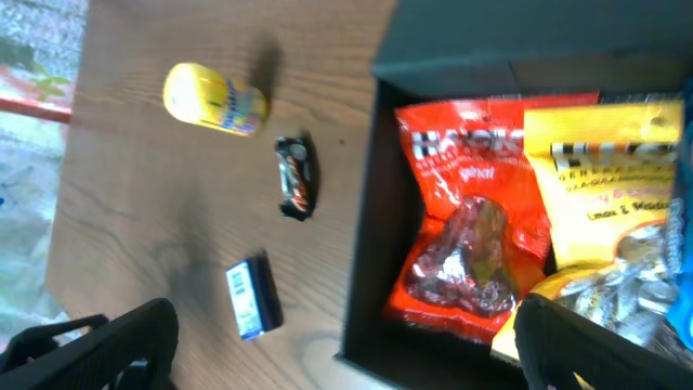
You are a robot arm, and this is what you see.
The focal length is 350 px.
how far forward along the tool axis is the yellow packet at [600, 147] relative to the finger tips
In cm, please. 10.5 cm
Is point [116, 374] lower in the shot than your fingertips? yes
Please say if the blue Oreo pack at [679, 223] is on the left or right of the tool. right
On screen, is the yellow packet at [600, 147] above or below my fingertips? above
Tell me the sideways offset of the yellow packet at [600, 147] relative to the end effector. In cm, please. 13.4 cm to the right
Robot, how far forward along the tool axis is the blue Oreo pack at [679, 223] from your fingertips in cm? 4.8 cm
